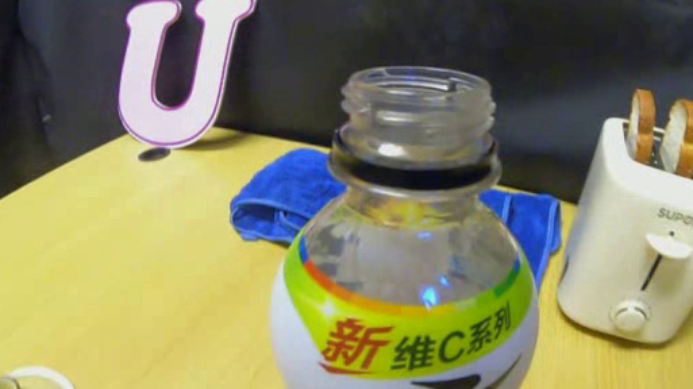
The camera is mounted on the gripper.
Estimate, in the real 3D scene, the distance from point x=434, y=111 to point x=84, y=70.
about 0.98 m
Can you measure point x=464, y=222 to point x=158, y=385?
about 0.31 m
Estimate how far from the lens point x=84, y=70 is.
about 0.79 m
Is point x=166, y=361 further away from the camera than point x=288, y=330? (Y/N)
Y
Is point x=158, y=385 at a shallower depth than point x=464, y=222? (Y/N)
N
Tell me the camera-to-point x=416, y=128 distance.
about 0.07 m
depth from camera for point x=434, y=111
about 0.07 m
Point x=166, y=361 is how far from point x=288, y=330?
about 0.28 m
